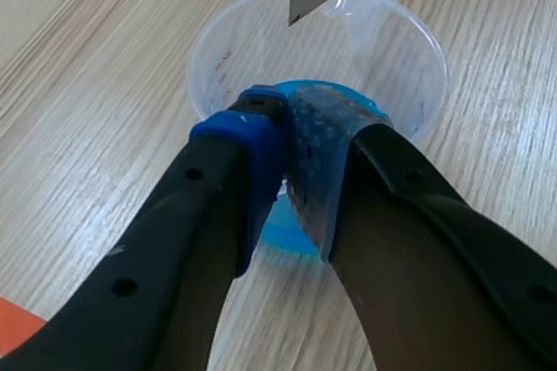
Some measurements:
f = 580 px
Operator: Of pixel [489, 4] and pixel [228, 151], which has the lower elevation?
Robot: pixel [489, 4]
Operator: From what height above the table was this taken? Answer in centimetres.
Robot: 24.4
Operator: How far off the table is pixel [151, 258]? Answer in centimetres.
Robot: 18.0
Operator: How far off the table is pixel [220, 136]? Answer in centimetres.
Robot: 16.6
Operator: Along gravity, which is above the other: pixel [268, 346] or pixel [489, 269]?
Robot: pixel [489, 269]
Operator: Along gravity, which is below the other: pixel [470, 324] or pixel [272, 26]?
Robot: pixel [272, 26]
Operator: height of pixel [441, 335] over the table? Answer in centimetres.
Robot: 16.8
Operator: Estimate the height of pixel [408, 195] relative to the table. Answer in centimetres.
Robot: 17.2
